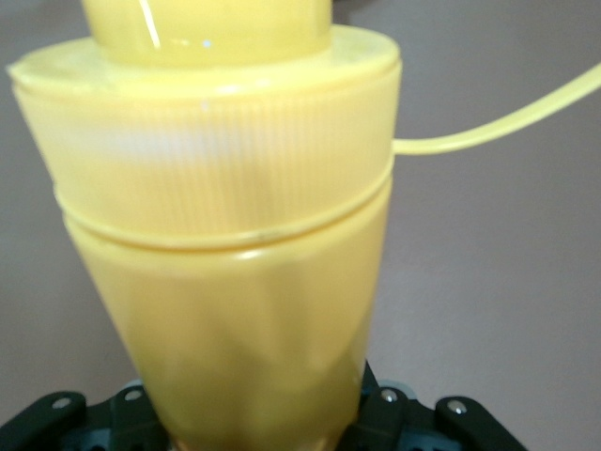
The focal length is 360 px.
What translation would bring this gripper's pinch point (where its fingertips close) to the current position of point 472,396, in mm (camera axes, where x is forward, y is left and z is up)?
(141, -155, -84)

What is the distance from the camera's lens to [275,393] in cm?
7.9

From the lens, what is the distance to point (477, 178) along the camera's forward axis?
37.1cm

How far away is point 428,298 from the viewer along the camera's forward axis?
336mm

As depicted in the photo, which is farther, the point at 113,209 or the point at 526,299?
the point at 526,299

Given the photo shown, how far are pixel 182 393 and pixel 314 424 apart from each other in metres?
0.033

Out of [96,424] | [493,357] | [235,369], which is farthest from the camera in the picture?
[493,357]

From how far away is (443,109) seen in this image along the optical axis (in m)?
0.402

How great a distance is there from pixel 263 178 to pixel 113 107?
0.96 inches

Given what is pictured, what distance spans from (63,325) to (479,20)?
58.2cm

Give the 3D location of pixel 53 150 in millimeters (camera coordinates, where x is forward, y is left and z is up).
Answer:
(63, 44, 13)

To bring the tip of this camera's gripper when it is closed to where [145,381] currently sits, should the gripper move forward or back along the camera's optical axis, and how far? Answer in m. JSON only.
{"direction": "back", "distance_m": 0.071}

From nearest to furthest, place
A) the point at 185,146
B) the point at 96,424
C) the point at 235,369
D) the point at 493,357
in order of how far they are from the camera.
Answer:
1. the point at 185,146
2. the point at 235,369
3. the point at 96,424
4. the point at 493,357

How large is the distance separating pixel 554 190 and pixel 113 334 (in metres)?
0.461

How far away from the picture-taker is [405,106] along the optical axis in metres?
0.408

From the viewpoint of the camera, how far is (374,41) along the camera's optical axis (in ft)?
1.398

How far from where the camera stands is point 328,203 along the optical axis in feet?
0.243

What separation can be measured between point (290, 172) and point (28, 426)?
0.329 ft

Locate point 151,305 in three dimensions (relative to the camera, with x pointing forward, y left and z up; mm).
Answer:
(69, 29, -15)

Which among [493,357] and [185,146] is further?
[493,357]

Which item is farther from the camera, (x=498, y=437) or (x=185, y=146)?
(x=498, y=437)

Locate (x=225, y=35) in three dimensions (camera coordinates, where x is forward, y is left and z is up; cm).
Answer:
(10.6, 2.3, 5.6)

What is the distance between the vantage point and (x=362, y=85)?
11.6 cm

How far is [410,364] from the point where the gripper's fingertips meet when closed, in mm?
198

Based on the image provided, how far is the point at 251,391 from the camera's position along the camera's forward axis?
7.8 cm

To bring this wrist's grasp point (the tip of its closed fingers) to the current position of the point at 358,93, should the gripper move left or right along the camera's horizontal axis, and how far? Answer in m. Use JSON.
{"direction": "right", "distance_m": 0.028}

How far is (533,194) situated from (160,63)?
373 mm
